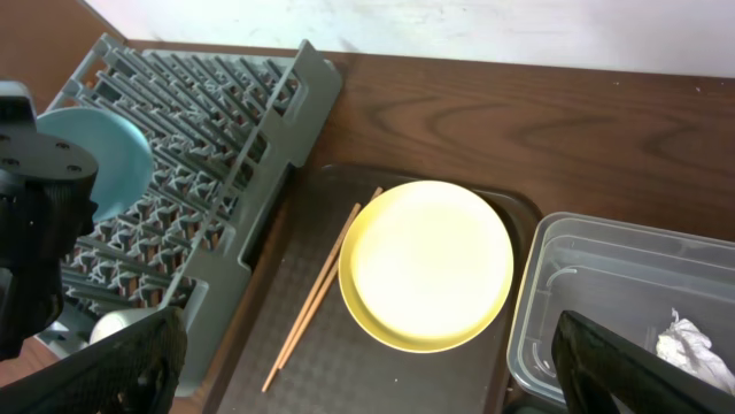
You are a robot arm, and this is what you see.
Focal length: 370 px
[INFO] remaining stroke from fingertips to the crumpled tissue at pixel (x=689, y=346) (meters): 0.149
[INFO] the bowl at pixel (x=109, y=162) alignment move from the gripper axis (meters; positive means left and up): [0.251, -0.041]
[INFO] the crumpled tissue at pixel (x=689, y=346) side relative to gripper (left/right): right
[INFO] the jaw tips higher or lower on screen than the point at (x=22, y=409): higher
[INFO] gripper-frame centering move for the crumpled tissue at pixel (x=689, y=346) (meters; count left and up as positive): [-0.255, -0.151]
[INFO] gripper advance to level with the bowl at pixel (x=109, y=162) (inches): 10.7
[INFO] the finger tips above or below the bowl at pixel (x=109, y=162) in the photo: below
